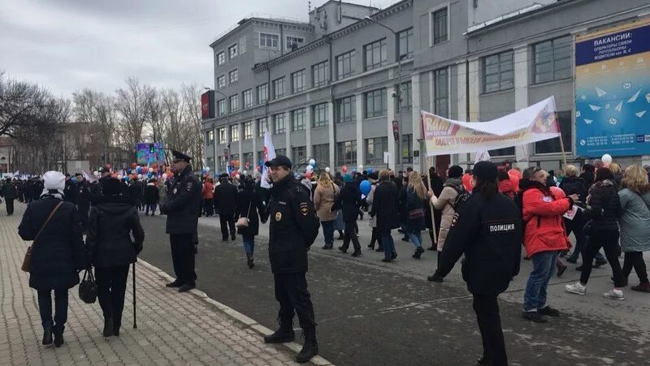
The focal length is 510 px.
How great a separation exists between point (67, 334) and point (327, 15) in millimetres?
50454

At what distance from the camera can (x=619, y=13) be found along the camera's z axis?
21.5 m

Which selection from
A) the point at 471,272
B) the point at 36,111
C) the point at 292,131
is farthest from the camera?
the point at 292,131

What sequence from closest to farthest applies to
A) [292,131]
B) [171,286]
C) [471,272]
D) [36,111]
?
[471,272] → [171,286] → [36,111] → [292,131]

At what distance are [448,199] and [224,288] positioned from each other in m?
4.07

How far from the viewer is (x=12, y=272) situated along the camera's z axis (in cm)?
972

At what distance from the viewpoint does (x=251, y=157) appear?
56.5 meters

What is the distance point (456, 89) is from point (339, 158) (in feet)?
46.2

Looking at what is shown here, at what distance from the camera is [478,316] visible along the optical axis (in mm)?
4449

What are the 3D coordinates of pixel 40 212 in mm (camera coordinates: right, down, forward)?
(-2930, 301, 5246)

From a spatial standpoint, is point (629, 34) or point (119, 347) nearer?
point (119, 347)

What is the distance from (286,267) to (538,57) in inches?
954

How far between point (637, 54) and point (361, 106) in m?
20.4

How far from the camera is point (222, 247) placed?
42.8 ft

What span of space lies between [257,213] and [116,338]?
480cm

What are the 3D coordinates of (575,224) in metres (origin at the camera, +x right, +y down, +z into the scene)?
(4.75, 0.78, 9.66)

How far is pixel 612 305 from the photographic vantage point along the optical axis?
6.73m

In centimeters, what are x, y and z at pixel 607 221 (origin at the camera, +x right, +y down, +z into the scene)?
(392, 53, 708)

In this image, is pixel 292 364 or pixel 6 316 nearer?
pixel 292 364

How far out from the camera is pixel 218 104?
210ft

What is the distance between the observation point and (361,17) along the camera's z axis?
49875 mm

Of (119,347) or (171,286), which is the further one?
(171,286)

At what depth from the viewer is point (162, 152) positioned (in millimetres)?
47625
